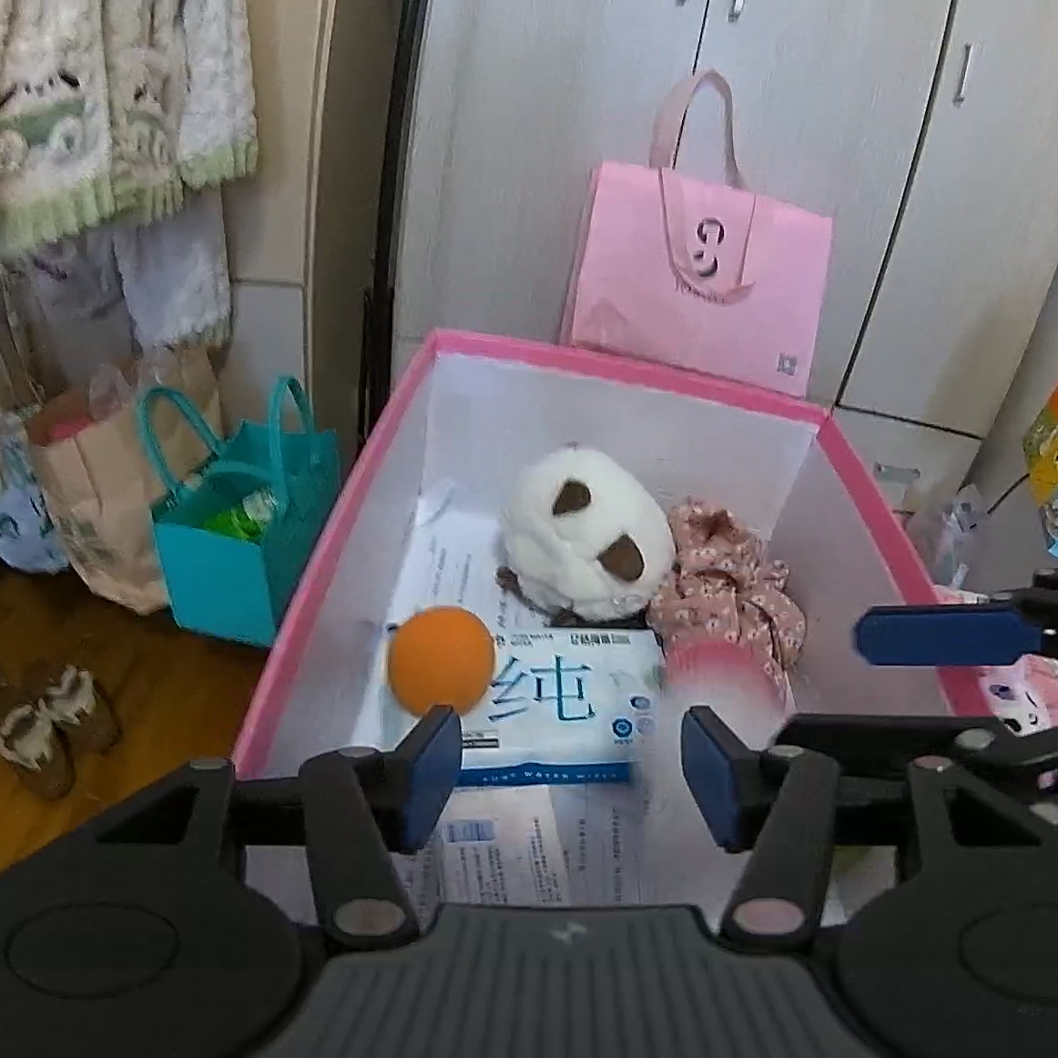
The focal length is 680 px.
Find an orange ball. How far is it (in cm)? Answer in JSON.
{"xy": [441, 661], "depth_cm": 23.6}
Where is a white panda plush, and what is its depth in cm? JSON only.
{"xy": [584, 538], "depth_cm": 29.0}
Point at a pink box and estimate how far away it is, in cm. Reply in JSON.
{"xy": [320, 584], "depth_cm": 18.1}
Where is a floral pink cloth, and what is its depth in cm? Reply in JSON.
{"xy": [726, 584], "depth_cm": 30.9}
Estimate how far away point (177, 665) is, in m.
1.034
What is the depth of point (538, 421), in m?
0.332
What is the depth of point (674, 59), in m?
0.693
